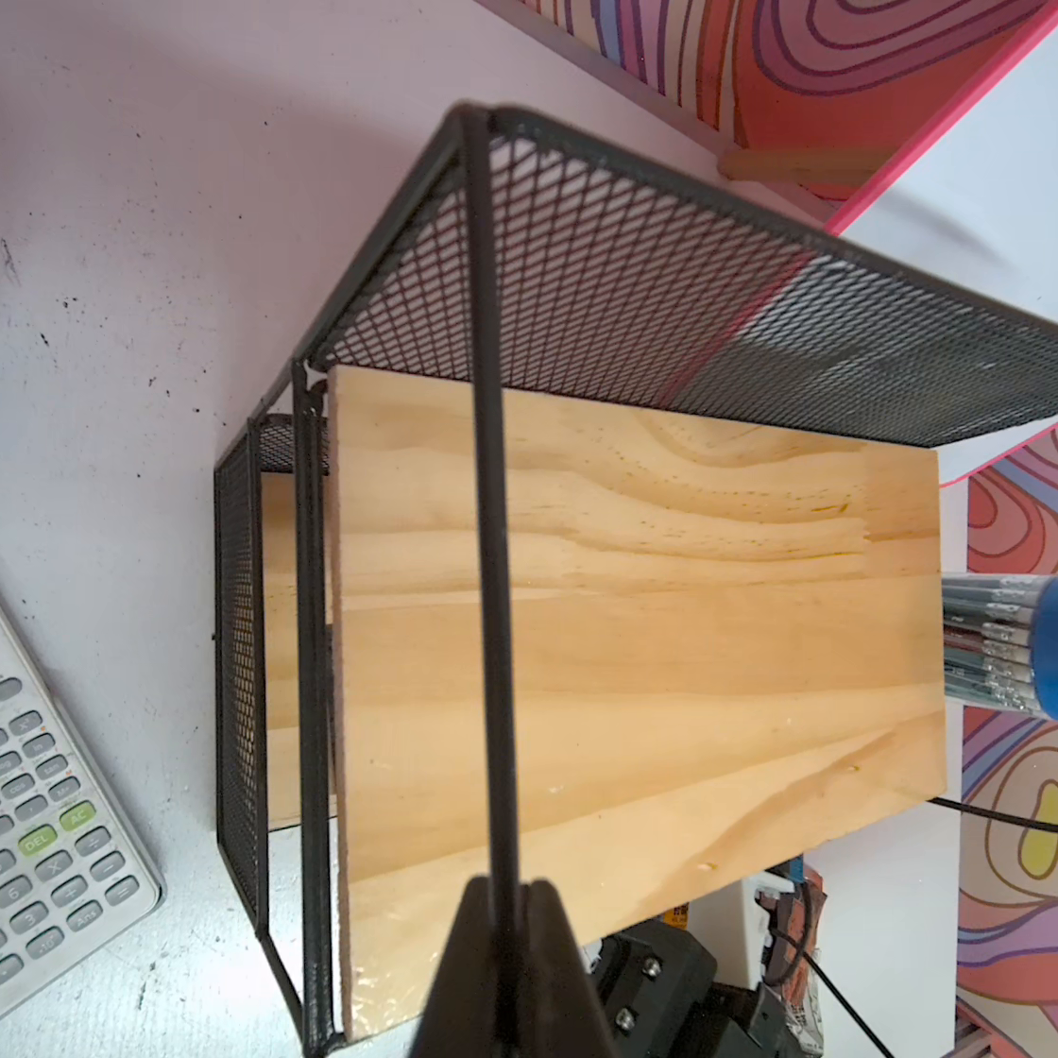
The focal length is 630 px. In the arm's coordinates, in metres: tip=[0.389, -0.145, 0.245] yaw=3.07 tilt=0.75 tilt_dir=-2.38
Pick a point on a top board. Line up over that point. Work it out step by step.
Top board: at (724, 556)
Where the gripper would land: (364, 809)
Error right in the picture ≈ 0.124 m
Error up in the picture ≈ 0.058 m
Picture right, in the arm's axes = (cos(yaw), sin(yaw)) = (cos(3.07), sin(3.07)) = (-0.997, 0.072)
Picture up, in the arm's axes = (-sin(yaw), cos(yaw)) = (-0.072, -0.997)
Move = error right · picture right + error up · picture up = 0.124 · (-0.997, 0.072) + 0.058 · (-0.072, -0.997) = (-0.128, -0.049) m
Target = tip + move = (0.389, -0.145) + (-0.128, -0.049) = (0.261, -0.194) m
Distance to move = √((-0.128)² + (-0.049)²) = 0.137 m
Lined up to begin with (within 0.02 m)? 0.137 ≥ 0.02, so no
